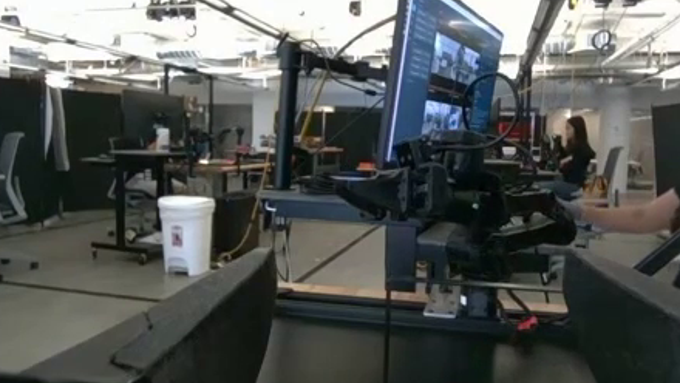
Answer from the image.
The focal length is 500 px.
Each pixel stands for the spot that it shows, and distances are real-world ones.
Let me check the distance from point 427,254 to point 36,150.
The distance is about 522.9 cm.

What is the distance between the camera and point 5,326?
I'd estimate 315.0 cm.

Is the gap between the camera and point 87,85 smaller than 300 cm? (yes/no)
no

